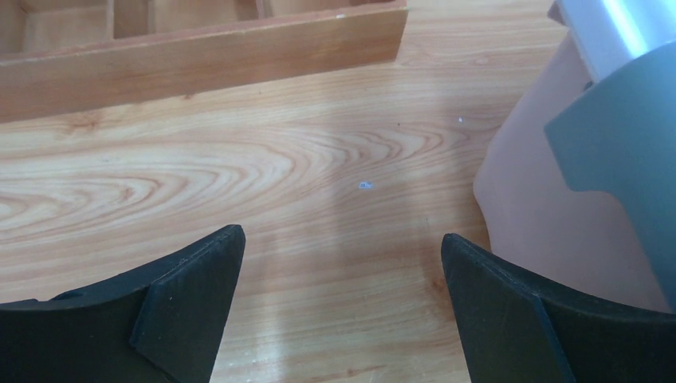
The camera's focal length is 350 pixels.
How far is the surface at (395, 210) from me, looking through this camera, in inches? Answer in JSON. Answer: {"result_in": 8.4}
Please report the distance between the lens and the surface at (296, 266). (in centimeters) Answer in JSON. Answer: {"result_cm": 20.0}
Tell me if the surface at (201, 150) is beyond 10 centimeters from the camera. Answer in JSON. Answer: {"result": true}
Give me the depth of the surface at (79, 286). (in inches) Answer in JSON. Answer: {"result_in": 7.6}
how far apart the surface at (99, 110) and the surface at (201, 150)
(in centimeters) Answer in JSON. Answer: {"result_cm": 7.7}
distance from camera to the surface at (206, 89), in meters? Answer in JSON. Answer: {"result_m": 0.235}
